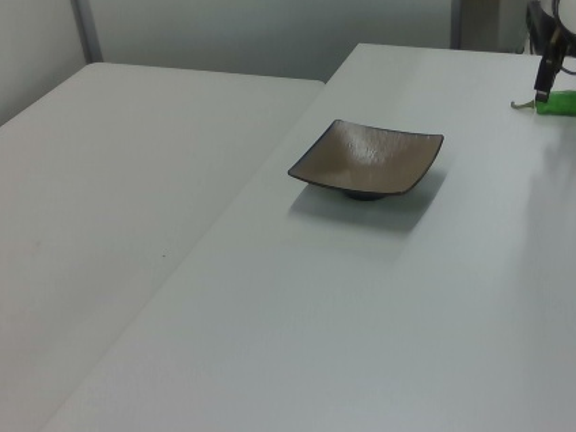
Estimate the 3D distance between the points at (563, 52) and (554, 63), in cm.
4.7
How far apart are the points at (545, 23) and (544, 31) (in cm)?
1.6
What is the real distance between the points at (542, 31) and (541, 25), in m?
0.011
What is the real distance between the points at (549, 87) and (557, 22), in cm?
11.0
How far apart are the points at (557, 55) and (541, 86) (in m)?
0.056
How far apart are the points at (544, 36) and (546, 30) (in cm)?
1.4
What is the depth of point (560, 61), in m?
1.394
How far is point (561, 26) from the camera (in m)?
1.334
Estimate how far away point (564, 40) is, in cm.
135.0
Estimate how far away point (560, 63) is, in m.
1.394
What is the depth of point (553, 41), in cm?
135.9
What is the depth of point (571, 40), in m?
1.351
